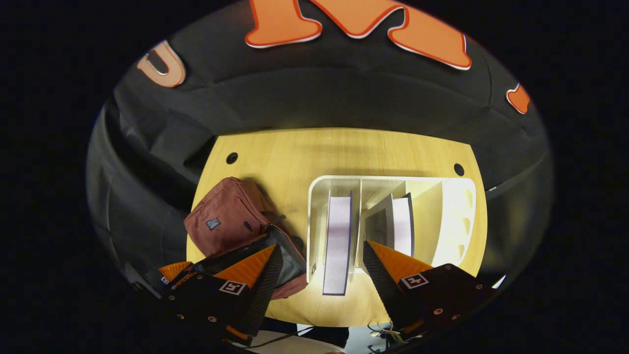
Please tell me the depth of point (233, 173) as seen from the camera. Give it in centimeters. 51.7
What distance separates point (303, 227) from the camera, in centimeters? 41.3
what is distance of point (427, 158) to the camera
Give it in centimeters. 43.4
distance from camera to point (317, 164), in centimeters? 47.8
